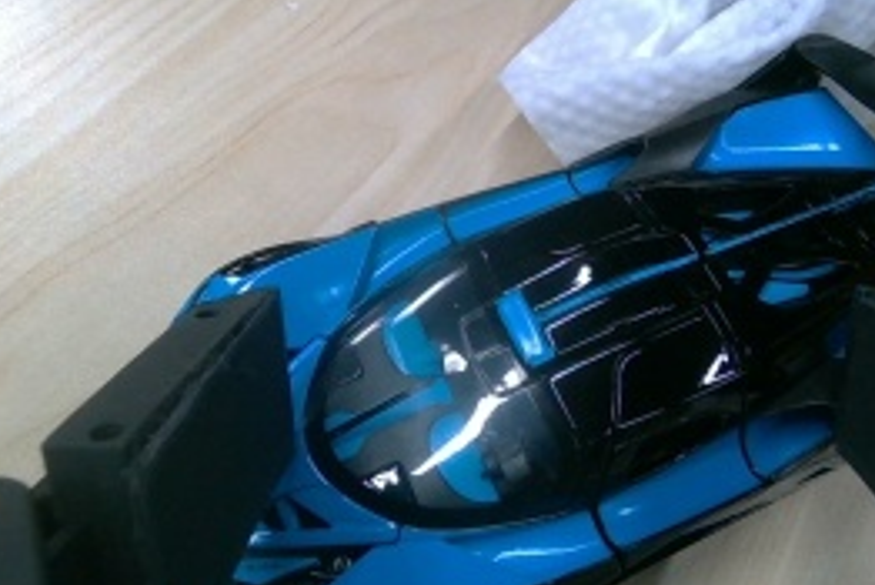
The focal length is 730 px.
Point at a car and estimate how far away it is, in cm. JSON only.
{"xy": [566, 342], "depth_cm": 9.9}
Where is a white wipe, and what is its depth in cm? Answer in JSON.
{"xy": [662, 35], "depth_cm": 13.4}
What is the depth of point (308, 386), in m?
0.105
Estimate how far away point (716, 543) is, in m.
0.119
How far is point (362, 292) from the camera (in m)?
0.112
